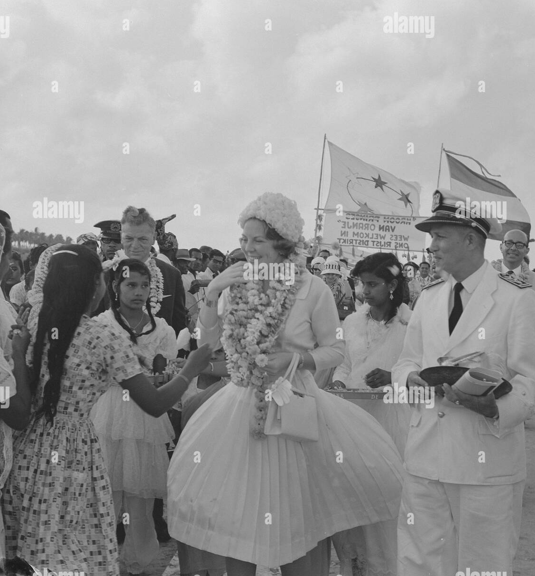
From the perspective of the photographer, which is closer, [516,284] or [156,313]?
[516,284]

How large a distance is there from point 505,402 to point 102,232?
463 centimetres

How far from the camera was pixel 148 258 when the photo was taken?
5.70 meters

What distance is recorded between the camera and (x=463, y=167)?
1598 cm

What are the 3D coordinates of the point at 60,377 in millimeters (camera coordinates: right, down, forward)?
(-953, 413, 3295)

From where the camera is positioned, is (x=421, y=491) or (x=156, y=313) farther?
(x=156, y=313)

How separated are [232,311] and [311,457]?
920 millimetres

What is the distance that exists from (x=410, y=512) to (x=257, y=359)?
3.66 ft

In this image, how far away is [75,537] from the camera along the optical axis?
3.25m

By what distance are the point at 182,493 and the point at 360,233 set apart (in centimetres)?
982

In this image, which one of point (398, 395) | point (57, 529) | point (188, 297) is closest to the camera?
point (57, 529)

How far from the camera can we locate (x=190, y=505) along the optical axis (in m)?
3.79

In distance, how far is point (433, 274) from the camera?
1496 centimetres

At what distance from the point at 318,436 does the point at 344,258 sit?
38.5 feet

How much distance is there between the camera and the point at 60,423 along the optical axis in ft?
11.0

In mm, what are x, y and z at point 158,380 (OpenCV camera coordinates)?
(-717, 604, 4688)

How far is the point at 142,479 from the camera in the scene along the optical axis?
4670 mm

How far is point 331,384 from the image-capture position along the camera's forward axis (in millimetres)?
5095

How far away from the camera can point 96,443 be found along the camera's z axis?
3.42m

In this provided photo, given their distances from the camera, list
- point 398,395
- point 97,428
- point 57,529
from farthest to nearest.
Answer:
1. point 97,428
2. point 398,395
3. point 57,529

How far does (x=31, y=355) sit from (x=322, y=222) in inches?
478

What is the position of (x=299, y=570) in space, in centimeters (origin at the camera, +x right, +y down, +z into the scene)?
(17, 154, 389)

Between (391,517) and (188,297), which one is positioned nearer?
(391,517)
